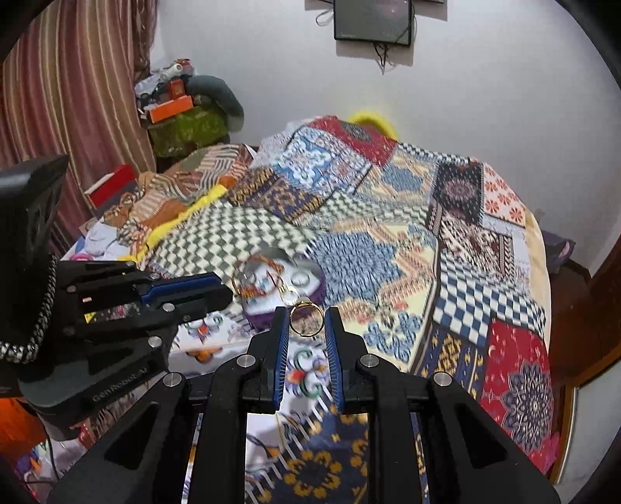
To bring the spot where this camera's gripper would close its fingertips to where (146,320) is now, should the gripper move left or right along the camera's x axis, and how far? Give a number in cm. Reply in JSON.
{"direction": "left", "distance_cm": 8.1}

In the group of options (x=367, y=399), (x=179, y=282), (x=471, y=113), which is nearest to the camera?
(x=367, y=399)

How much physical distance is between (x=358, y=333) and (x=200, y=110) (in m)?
1.64

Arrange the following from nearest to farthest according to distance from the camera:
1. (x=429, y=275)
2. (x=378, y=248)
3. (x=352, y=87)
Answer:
(x=429, y=275) → (x=378, y=248) → (x=352, y=87)

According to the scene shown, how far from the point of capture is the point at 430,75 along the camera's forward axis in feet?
2.71

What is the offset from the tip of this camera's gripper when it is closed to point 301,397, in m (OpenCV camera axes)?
(-0.002, 0.083, 0.048)

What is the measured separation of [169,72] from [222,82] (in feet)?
1.34

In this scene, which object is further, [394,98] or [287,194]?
[394,98]

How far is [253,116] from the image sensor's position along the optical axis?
4.763 feet

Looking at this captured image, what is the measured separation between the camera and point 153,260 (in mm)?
372

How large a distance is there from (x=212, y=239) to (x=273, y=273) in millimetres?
131

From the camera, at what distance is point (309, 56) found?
40.03 inches

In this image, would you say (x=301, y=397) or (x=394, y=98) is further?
(x=394, y=98)

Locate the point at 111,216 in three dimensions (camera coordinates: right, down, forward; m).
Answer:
(-0.730, -0.151, 0.692)

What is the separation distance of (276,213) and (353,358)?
1.198 ft

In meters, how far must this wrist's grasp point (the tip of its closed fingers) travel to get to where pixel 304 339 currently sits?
0.11

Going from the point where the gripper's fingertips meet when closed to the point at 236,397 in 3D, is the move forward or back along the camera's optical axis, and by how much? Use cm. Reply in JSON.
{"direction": "back", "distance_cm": 6.8}

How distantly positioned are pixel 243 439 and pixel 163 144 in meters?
1.83

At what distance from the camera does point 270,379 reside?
0.240 ft

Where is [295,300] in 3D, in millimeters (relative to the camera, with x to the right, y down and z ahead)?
(-8, 48, 260)

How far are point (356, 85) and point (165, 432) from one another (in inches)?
57.26

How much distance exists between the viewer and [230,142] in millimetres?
1698

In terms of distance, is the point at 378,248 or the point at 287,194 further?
the point at 287,194

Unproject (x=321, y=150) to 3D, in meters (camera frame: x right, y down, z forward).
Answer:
(0.045, -0.260, 0.547)

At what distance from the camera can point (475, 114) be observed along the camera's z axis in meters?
0.84

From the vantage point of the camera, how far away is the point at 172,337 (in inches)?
4.03

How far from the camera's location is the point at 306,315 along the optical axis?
267mm
